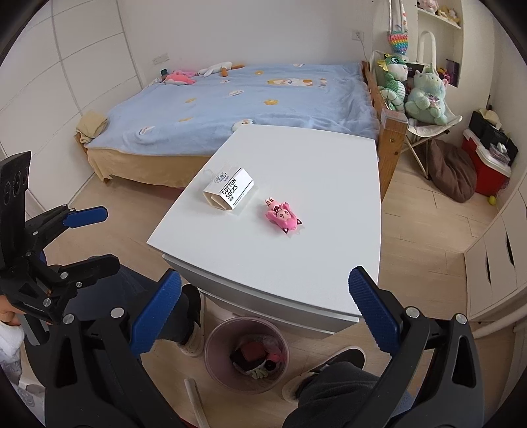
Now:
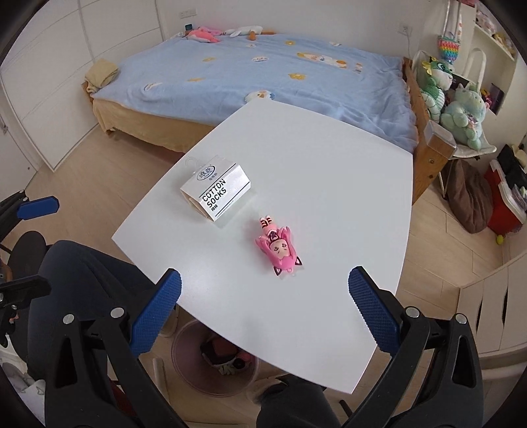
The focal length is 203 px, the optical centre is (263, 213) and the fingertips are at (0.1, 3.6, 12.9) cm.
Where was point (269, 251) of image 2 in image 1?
[277, 218]
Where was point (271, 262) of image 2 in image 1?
[279, 226]
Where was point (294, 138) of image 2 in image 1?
[278, 147]
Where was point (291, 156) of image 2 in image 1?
[279, 160]
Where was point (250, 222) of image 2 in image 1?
[259, 206]
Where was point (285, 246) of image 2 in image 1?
[287, 213]
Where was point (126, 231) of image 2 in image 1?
[161, 233]
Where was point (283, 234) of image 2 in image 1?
[284, 206]
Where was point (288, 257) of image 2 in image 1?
[291, 219]
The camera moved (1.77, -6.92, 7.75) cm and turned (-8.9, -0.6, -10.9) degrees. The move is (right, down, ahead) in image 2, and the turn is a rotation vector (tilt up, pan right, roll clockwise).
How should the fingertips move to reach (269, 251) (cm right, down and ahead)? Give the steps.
Same point in image 1: (277, 218)
Lens distortion: small
With the camera's turn undone = (277, 218) rotated by (8.9, 0.6, 10.9) degrees = (281, 189)
Shift in y = 189 - 251 = -62 px
Pixels from centre = 189 - 213 = -24 px
Depth = (focal length * move down - pixels from centre * move ahead) / shift = (203 * (-6.92) - (-24) * 7.75) / (-62) = (-1404.76 - (-186)) / (-62) = -1218.76 / (-62) = 19.7 cm
Right of the camera = (x - centre x) * depth / focal length = (269 - 263) * 19.7 / 203 = 0.6 cm
Down from the camera = (y - centre y) * depth / focal length = (251 - 213) * 19.7 / 203 = 3.7 cm
Offset = (right, down, depth) - fingertips = (0.6, 3.7, 19.7) - (0.1, 3.6, 12.9) = (0.5, 0.1, 6.8) cm
If I closed now, would that point be between the fingertips? no
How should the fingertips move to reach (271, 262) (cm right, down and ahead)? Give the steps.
Same point in image 1: (279, 226)
Lens distortion: small
With the camera's turn undone = (279, 226) rotated by (8.9, 0.6, 10.9) degrees = (281, 198)
Shift in y = 198 - 262 = -64 px
Pixels from centre = 198 - 213 = -15 px
Depth = (focal length * move down - pixels from centre * move ahead) / shift = (203 * (-6.92) - (-15) * 7.75) / (-64) = (-1404.76 - (-116.25)) / (-64) = -1288.51 / (-64) = 20.1 cm
Right of the camera = (x - centre x) * depth / focal length = (271 - 263) * 20.1 / 203 = 0.8 cm
Down from the camera = (y - centre y) * depth / focal length = (262 - 213) * 20.1 / 203 = 4.9 cm
Offset = (right, down, depth) - fingertips = (0.8, 4.9, 20.1) - (0.1, 3.6, 12.9) = (0.7, 1.3, 7.2) cm
If I closed now, would that point be between the fingertips? no
